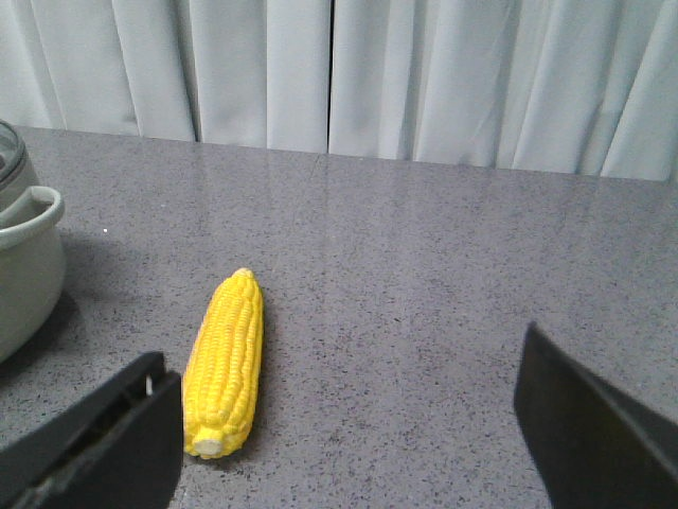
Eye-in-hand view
[request] how far are the fingertips from the corn (cm)? Leave out the unit.
[reply] 23.7
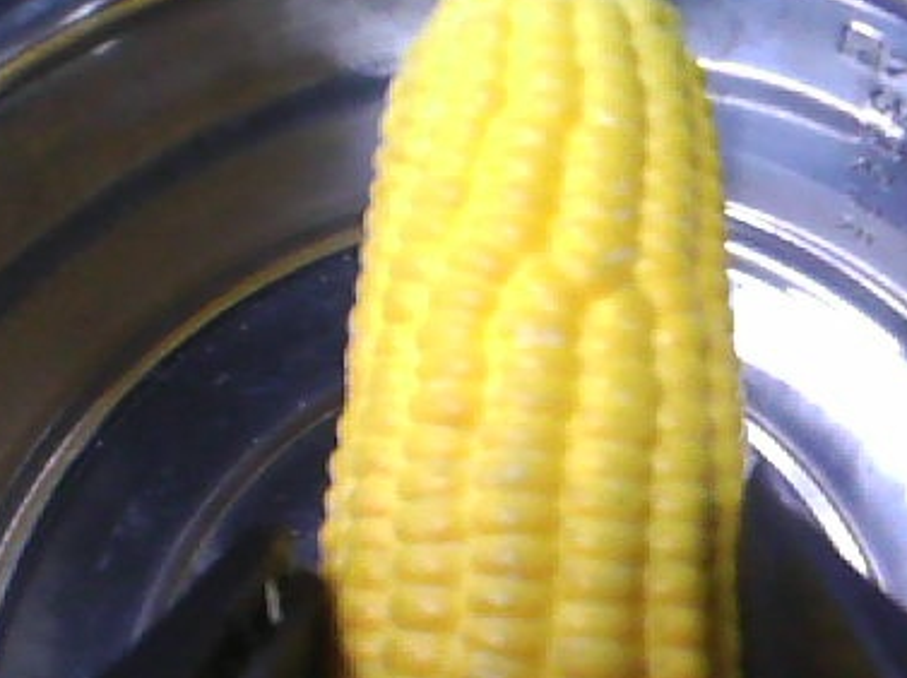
[request] how far are the fingertips from the pot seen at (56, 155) (cm)? Leave out the unit.
[reply] 10.9
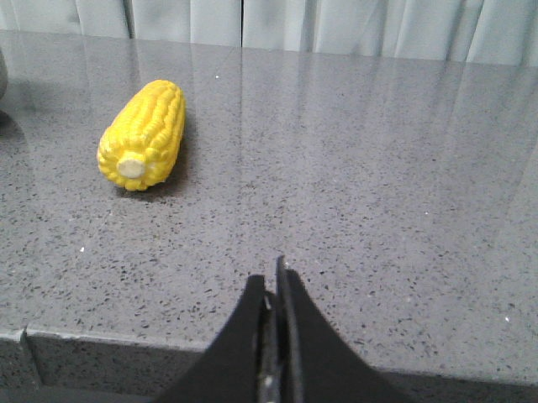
[request] how far are the fingertips from the corn (cm)? Leave out the unit.
[reply] 18.2
